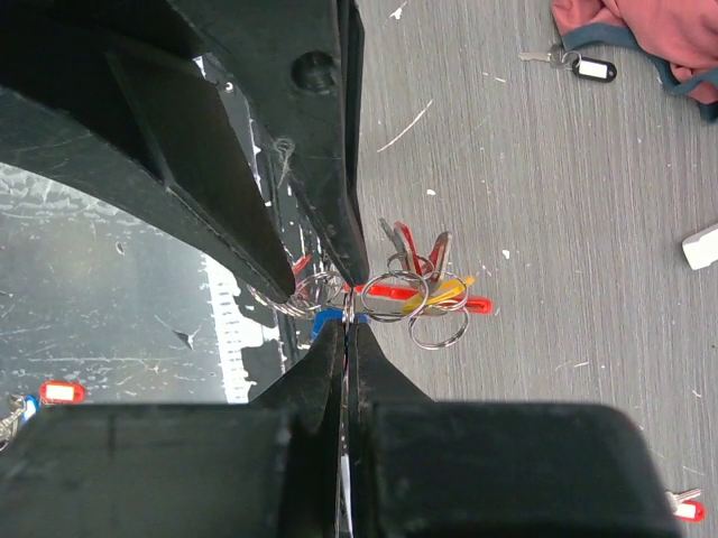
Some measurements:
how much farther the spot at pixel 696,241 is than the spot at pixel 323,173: 36.4 cm
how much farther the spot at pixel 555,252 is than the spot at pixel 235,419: 44.7 cm
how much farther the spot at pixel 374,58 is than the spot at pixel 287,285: 32.2 cm
